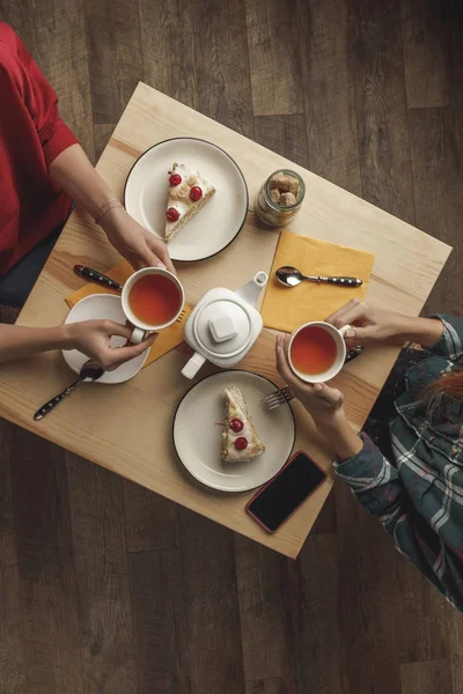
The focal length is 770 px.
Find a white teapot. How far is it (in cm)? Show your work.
Location: (223, 325)
Opposite edges: (186, 377), (264, 272)
Size in pixels = √((264 - 186)² + (377 - 272)²) = 131 px
Actual size ≈ 21.3 cm
Distance from the camera = focal length · actual size / size in pixels = 770 · 21.3 / 131 = 125.2 cm
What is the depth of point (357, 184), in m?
1.94
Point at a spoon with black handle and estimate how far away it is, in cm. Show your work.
Location: (299, 278)
Opposite edges: (276, 273), (362, 282)
Size in pixels = √((362 - 276)² + (282 - 273)²) = 86 px
Actual size ≈ 15.2 cm
Distance from the camera = focal length · actual size / size in pixels = 770 · 15.2 / 86 = 136.1 cm
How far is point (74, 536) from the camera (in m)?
1.83
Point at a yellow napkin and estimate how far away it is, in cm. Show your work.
Location: (120, 278)
Opposite edges: (89, 282), (179, 344)
Size in pixels = √((179 - 89)² + (344 - 282)²) = 109 px
Actual size ≈ 18.6 cm
Distance from the camera = focal length · actual size / size in pixels = 770 · 18.6 / 109 = 131.4 cm
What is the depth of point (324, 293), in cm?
136.4
